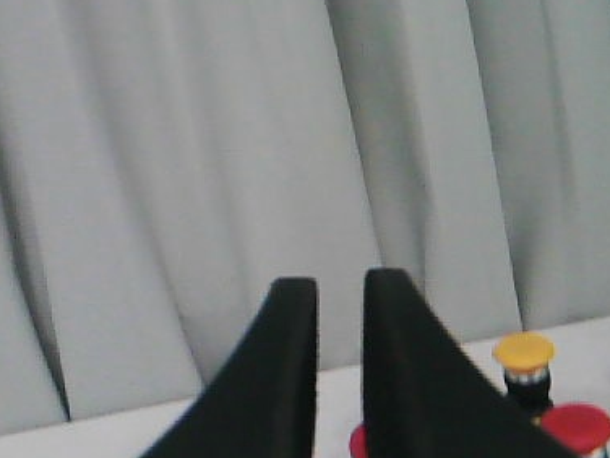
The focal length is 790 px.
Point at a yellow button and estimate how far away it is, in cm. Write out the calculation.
Position in the image: (524, 351)
Opposite edges: (494, 352), (554, 352)
Span in pixels = 554 - 494 = 60 px
True span ≈ 3.6 cm
Distance from the camera = focal length · true span / span in pixels = 790 · 3.6 / 60 = 47.4 cm
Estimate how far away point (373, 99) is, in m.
0.647
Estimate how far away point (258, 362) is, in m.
0.089
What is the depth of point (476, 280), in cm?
67.2
